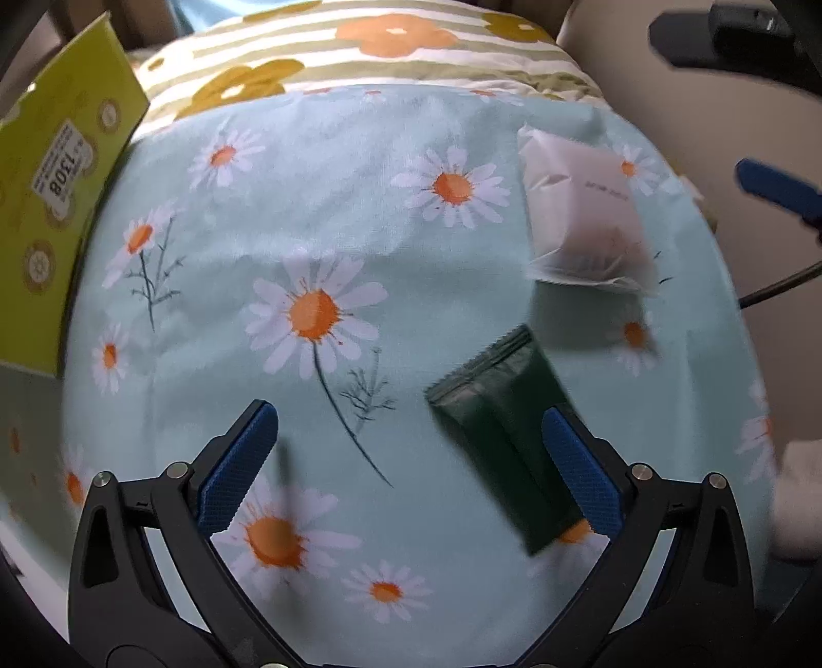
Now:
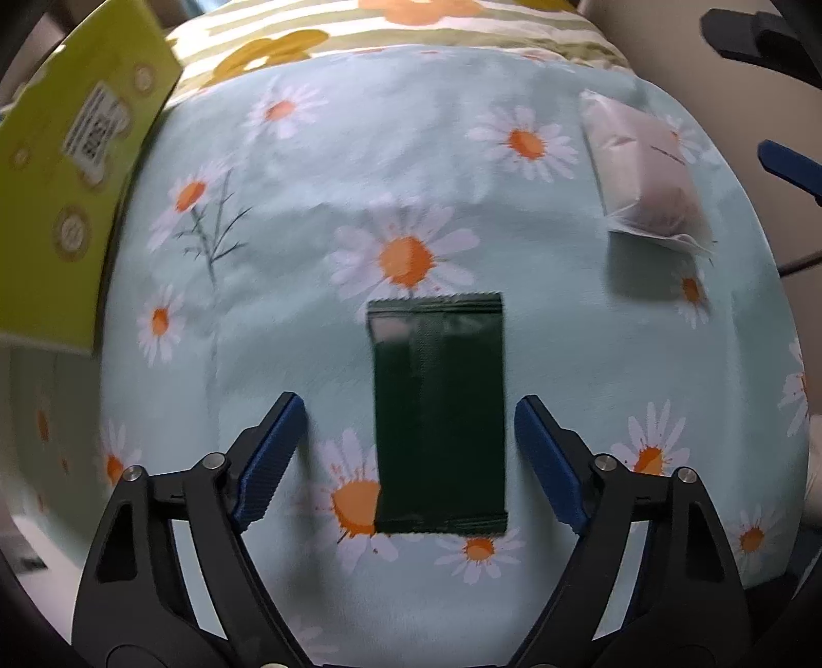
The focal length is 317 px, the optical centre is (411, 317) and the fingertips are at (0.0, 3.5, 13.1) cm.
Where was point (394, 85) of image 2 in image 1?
[329, 130]
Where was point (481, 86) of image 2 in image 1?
[416, 127]
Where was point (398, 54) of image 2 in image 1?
[342, 95]
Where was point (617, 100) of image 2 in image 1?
[557, 135]
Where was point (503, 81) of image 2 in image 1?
[441, 121]
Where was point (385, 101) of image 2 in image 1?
[317, 148]
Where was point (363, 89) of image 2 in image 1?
[299, 134]
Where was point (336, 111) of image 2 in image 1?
[270, 158]
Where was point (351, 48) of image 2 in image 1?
[316, 82]
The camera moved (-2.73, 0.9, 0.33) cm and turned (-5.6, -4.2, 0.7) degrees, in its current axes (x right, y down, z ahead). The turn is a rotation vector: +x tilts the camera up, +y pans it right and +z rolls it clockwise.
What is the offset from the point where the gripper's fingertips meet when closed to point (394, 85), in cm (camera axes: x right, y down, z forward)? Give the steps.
Match in image 1: (329, 130)
Lens distortion: too large to triangulate
Estimated depth ≈ 14.2 cm
Right of the camera ≈ -0.9 cm
Down from the camera ≈ -13.0 cm
Offset = (right, down, depth) - fingertips = (-0.9, -13.0, 14.2) - (0.0, 3.5, 13.1) = (-0.9, -16.5, 1.1) cm
Would the fingertips close on that exact spot? no
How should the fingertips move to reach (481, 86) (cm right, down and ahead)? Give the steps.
Match in image 1: (416, 127)
Lens distortion: too large to triangulate
Estimated depth ≈ 14.2 cm
Right of the camera ≈ 4.0 cm
Down from the camera ≈ -13.2 cm
Offset = (right, down, depth) - fingertips = (4.0, -13.2, 14.2) - (0.0, 3.5, 13.1) = (4.0, -16.7, 1.1) cm
Would the fingertips close on that exact spot? no
